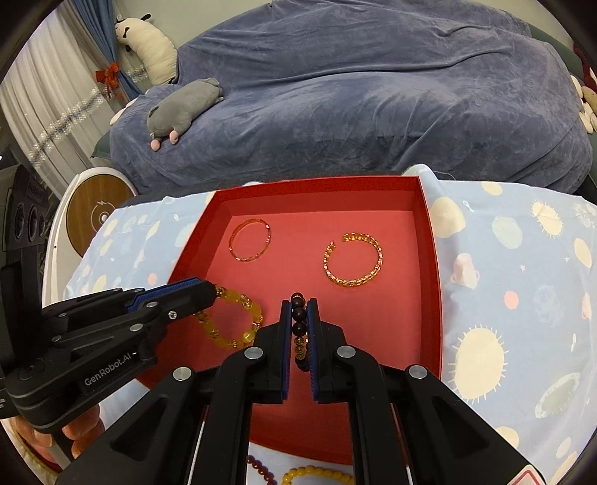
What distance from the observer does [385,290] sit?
0.196 metres

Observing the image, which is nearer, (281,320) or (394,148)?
(281,320)

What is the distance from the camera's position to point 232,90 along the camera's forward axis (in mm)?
981

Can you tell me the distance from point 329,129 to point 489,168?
545mm

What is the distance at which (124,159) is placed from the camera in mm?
880

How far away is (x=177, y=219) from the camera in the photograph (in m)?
0.354

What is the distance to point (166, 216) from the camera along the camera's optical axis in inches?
14.42

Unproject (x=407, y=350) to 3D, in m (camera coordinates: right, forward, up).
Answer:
(0.087, 0.160, -0.081)

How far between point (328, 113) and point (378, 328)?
0.643m

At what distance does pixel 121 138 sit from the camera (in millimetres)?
810

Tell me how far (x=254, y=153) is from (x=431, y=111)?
59.9cm

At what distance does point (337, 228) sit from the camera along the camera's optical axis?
250 mm

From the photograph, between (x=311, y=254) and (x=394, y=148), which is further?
(x=394, y=148)

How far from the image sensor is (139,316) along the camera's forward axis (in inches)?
3.51

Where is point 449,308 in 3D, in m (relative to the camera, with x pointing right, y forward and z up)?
(0.123, 0.158, -0.048)

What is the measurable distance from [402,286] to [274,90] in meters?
1.005

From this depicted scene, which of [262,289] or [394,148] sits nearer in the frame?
[262,289]

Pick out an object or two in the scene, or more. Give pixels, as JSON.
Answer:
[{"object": "yellow bead bracelet", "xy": [233, 321]}]
